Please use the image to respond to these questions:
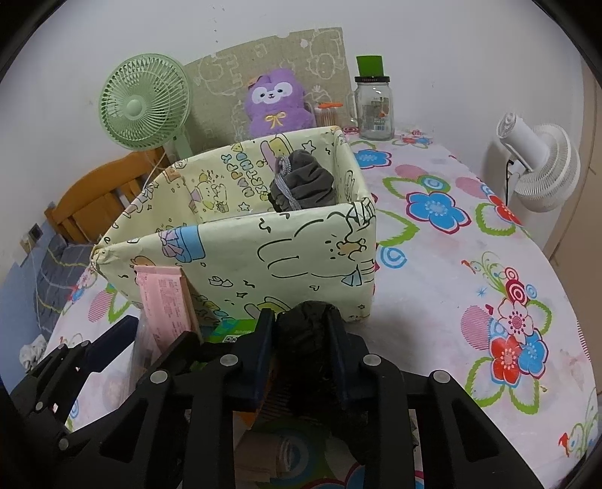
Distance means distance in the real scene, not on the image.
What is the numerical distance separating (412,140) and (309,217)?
45.2 centimetres

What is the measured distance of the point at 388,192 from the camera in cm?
27.4

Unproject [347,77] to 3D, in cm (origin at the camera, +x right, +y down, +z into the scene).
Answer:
(11.8, -44.6, 43.6)

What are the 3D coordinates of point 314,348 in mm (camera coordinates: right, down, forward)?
(8, 45, 110)

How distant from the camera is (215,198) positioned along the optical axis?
0.253 meters

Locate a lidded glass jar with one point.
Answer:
(374, 107)

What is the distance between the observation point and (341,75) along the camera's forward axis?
0.434 metres

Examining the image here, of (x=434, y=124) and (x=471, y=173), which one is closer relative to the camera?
(x=471, y=173)

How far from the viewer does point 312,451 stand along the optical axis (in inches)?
4.10

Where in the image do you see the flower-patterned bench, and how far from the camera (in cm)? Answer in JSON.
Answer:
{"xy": [444, 278], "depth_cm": 17.0}

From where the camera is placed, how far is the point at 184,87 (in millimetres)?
308

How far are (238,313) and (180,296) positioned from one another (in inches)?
1.75

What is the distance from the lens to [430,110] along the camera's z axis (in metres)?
0.461

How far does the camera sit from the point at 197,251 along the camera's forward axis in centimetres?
11.1

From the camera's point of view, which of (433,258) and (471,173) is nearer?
(433,258)

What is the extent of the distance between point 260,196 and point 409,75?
53.8 centimetres

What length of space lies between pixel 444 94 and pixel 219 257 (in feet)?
2.277

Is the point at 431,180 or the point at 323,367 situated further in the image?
the point at 431,180

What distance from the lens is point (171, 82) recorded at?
0.939 ft

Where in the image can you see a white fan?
(541, 161)
